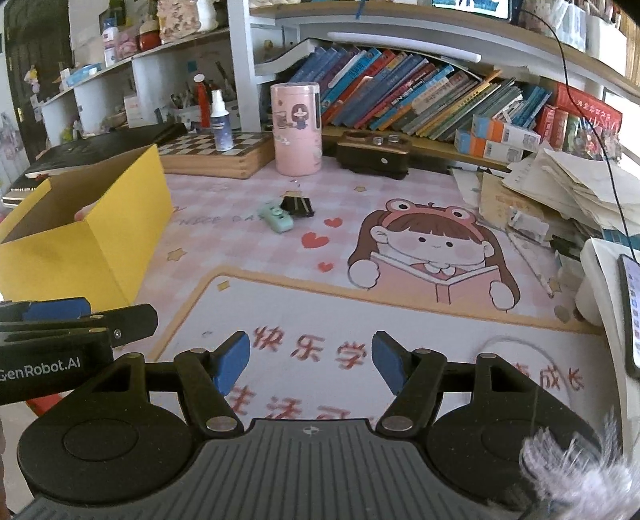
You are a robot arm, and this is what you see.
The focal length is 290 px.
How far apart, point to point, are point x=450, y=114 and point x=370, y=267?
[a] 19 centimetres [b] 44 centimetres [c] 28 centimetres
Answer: [b]
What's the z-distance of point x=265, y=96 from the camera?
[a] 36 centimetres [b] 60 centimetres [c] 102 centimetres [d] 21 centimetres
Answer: [b]
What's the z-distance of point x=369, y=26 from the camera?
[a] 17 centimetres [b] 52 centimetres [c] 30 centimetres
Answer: [b]
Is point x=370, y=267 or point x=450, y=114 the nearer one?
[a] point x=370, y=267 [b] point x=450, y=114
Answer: [a]
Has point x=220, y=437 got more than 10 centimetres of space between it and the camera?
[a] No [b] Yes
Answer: [a]
